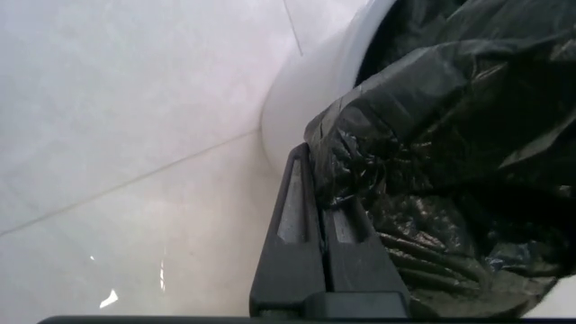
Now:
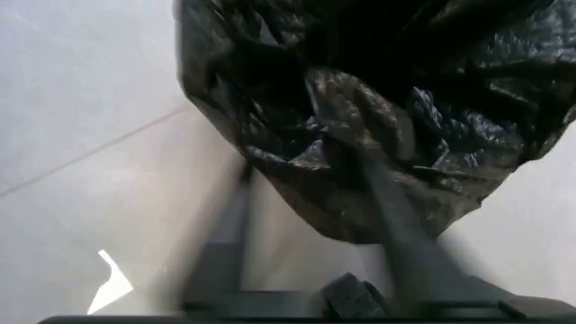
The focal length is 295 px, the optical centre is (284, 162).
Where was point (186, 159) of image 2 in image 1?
[220, 193]
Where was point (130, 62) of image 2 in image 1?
[177, 97]
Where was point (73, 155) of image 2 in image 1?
[111, 183]
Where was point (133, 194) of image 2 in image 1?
[165, 225]
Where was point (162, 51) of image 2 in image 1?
[207, 88]
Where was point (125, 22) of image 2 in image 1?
[176, 59]
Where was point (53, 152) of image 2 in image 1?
[93, 180]
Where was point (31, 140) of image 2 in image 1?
[73, 168]
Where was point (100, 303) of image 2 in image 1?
out of view
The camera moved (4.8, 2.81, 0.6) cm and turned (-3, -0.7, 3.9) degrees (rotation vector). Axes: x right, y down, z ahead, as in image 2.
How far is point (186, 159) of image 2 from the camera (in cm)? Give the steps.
Same point in image 1: (220, 193)
Lens distortion: small
Corrected for the turn = (220, 193) rotated by (3, 0.7, -3.9) degrees = (226, 182)
Disparity in x = 226 - 186 = 40 px
Pixels from centre = 226 - 284 = -58 px
Depth = (focal length × move right - pixels from centre × move ahead) / disparity = (295 × 4.8 - (-58) × 0.6) / 40 = (1416 - (-34.8)) / 40 = 1450.8 / 40 = 36.3 cm
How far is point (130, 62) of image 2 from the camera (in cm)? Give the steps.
Same point in image 1: (177, 97)
Lens distortion: small
Corrected for the turn = (177, 97) rotated by (3, 0.7, -3.9) degrees = (175, 88)
Disparity in x = 175 - 130 = 45 px
Pixels from centre = 175 - 284 = -109 px
Depth = (focal length × move right - pixels from centre × move ahead) / disparity = (295 × 4.8 - (-109) × 0.6) / 45 = (1416 - (-65.4)) / 45 = 1481.4 / 45 = 32.9 cm
